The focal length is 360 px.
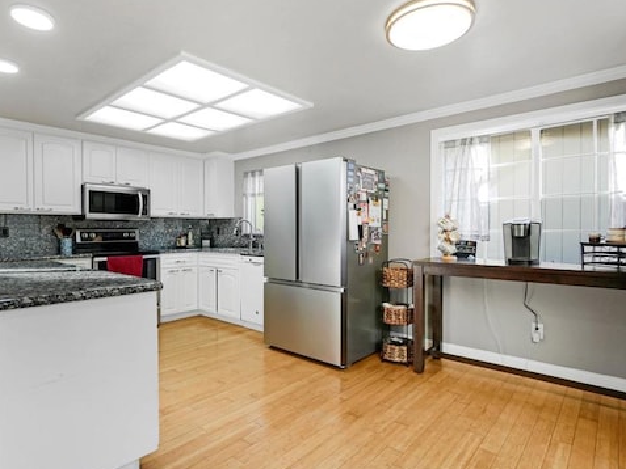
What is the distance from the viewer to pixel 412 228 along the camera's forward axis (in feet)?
11.8

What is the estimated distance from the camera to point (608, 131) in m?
2.82

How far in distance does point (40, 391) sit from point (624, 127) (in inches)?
151

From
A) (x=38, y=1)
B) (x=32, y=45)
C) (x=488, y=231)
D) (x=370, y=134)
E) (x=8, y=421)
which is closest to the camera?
(x=8, y=421)

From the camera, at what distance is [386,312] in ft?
11.1

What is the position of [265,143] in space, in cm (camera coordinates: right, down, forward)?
(-63, -119, 468)

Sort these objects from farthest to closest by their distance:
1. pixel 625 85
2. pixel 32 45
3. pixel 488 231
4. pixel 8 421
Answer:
pixel 488 231
pixel 625 85
pixel 32 45
pixel 8 421

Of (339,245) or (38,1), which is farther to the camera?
(339,245)

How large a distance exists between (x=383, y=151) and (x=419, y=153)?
0.39 m

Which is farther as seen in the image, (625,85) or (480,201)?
(480,201)

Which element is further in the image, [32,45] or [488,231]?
[488,231]

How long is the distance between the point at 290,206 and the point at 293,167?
36 centimetres

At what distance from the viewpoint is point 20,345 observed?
1316 mm

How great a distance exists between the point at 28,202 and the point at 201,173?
220 centimetres

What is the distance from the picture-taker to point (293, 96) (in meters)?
2.97

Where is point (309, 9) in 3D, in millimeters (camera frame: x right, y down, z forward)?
(-25, -1132, 1823)

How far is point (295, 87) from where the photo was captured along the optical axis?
9.19 ft

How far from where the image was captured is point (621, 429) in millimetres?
2255

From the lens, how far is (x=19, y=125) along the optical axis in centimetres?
351

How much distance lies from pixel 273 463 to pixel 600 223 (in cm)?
283

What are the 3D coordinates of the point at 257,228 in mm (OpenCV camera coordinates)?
(-808, -88, 5190)

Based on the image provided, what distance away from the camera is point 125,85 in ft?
8.62

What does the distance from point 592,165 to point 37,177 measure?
508 centimetres
